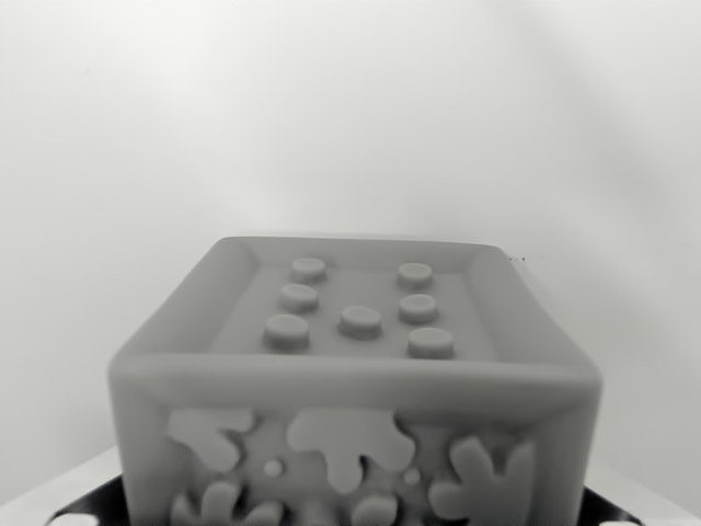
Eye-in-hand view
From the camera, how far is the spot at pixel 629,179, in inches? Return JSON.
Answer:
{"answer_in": 4.3}
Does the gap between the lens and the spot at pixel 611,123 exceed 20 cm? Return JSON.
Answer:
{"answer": false}
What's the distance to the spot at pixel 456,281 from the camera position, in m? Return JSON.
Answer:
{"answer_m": 0.100}
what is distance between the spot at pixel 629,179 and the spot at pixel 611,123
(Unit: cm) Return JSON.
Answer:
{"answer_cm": 1.2}
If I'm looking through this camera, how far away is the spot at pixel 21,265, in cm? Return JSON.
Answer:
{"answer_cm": 11.3}
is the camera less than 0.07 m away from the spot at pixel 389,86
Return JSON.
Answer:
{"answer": false}
